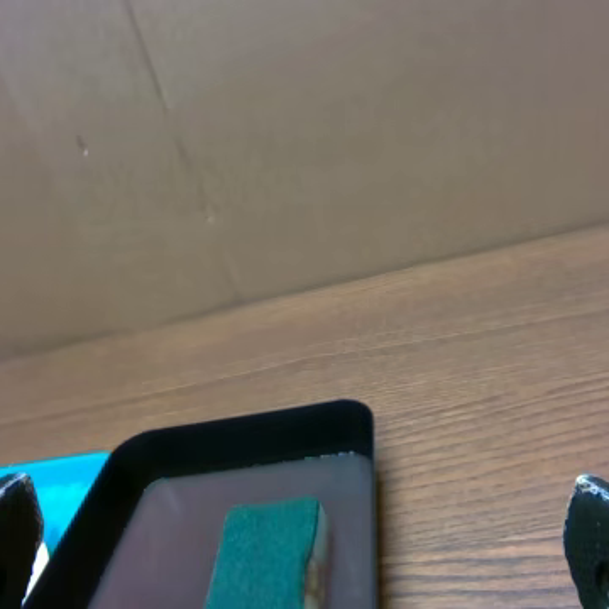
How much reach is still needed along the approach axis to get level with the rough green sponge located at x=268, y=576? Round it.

12 cm

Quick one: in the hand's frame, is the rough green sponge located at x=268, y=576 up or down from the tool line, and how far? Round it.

down by 16 cm

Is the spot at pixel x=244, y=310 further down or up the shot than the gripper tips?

up

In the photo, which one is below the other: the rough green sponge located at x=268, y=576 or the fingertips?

the rough green sponge located at x=268, y=576

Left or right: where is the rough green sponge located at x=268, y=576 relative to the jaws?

left

